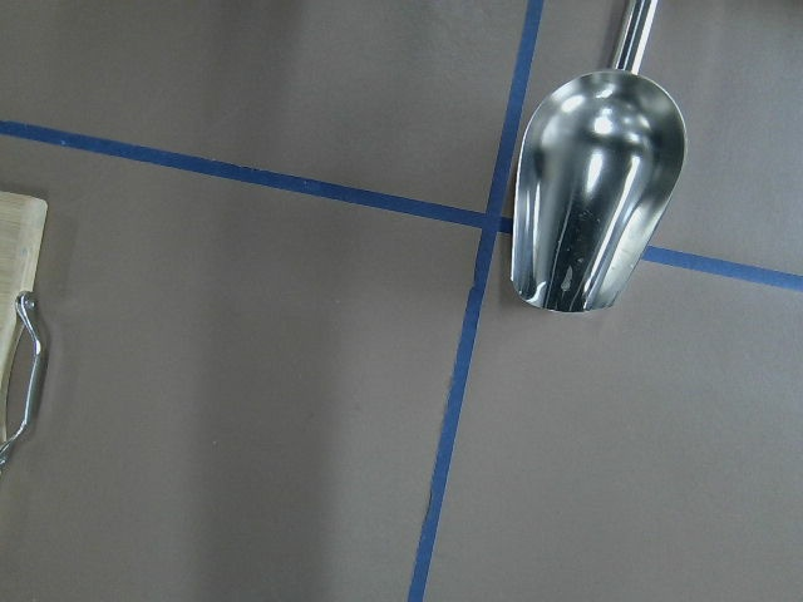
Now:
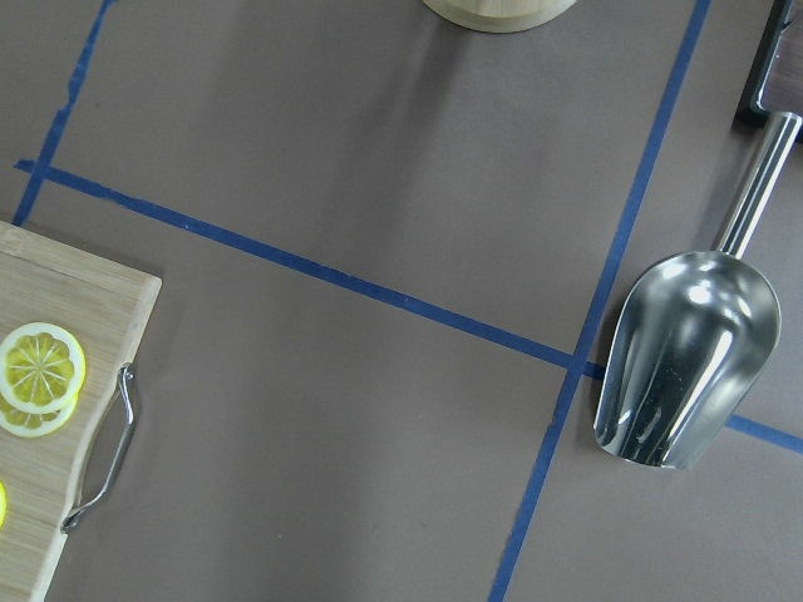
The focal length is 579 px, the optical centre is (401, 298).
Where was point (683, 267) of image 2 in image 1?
[581, 97]
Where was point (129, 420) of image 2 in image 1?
[37, 351]
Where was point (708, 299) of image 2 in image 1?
[611, 127]
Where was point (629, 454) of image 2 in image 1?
[553, 304]
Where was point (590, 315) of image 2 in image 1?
[498, 169]
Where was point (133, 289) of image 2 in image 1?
[14, 212]
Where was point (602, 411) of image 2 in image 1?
[518, 265]
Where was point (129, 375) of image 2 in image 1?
[29, 304]
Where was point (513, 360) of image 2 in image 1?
[425, 228]
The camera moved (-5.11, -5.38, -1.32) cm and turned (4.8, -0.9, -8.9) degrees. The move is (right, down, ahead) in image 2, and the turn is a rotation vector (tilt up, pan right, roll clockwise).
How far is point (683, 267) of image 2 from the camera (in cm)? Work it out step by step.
In image 1: (581, 97)
Lens distortion: small
Without the rotation = (581, 97) rotated by (-4.8, 0.9, 8.9) degrees = (612, 179)
Shift in y = 179 − 267 = -88 px
Pixels from centre = 179 − 298 = -119 px
Depth = (focal length × move down − pixels from centre × move ahead) / shift = (579 × (-5.38) − (-119) × (-1.32)) / (-88) = (-3115.02 − 157.08) / (-88) = -3272.1 / (-88) = 37.2 cm
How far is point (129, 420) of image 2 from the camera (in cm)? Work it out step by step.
In image 1: (37, 351)
Lens distortion: small
Without the rotation = (37, 351) rotated by (-4.8, 0.9, 8.9) degrees = (39, 343)
Shift in x = 39 − 129 = -90 px
Pixels from centre = 39 − 401 = -362 px
Depth = (focal length × move right − pixels from centre × move ahead) / shift = (579 × (-5.11) − (-362) × (-1.32)) / (-90) = (-2958.69 − 477.84) / (-90) = -3436.53 / (-90) = 38.2 cm
